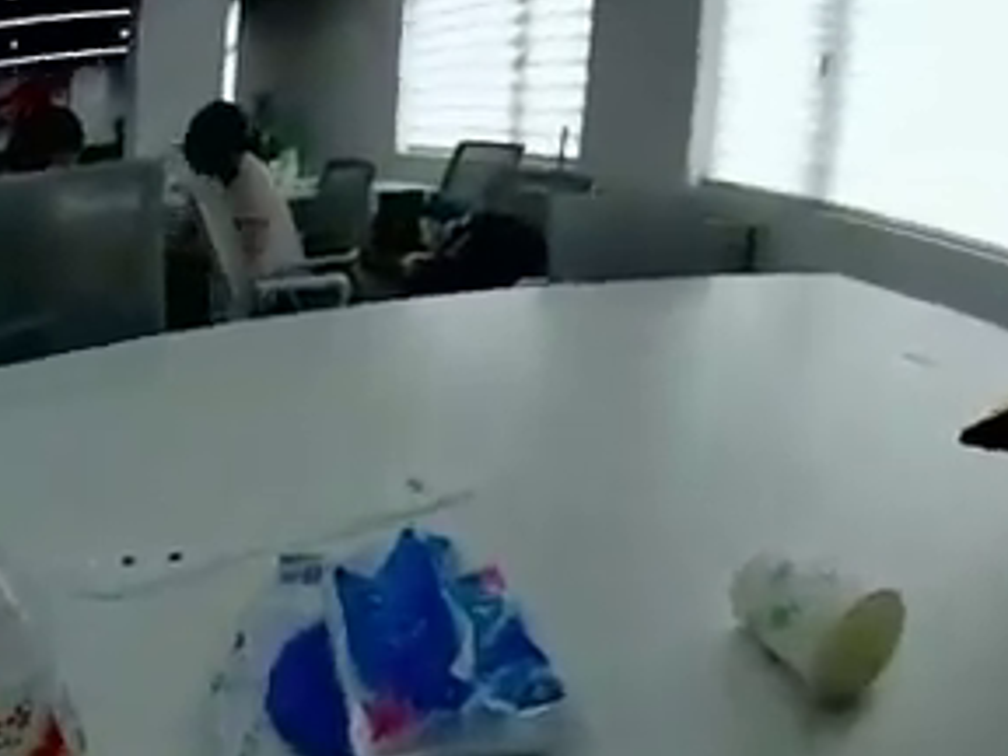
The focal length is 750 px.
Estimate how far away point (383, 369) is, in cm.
79.3
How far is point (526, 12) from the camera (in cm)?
350.1
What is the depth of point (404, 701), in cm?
32.1
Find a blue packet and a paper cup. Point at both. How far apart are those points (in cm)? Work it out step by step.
Blue packet: pixel (446, 673), depth ≈ 33.2 cm
Paper cup: pixel (827, 624), depth ≈ 37.2 cm
Gap across the image ≈ 19.3 cm
Depth gap = 37.2 - 33.2 = 4.0 cm
Straight-line distance = √(gap across the image² + depth gap²) = √(19.3² + 4.0²) = 19.7 cm
